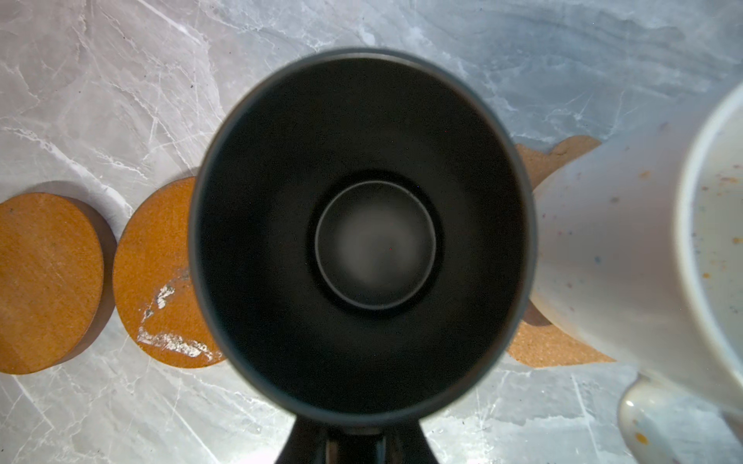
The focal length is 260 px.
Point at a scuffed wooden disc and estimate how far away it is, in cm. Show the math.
Pixel: (153, 289)
Endpoints: (148, 198), (175, 366)
Apparent size = √((175 − 148)² + (366 − 198)²) = 170 px
Physical size ≈ 10.0 cm
Depth = focal length × physical size / apparent size = 260 × 10.0 / 170 = 15.3 cm
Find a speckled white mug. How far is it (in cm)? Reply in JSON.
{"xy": [638, 282], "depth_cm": 6.8}
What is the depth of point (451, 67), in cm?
17.3
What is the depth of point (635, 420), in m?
0.099
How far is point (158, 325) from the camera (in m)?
0.159
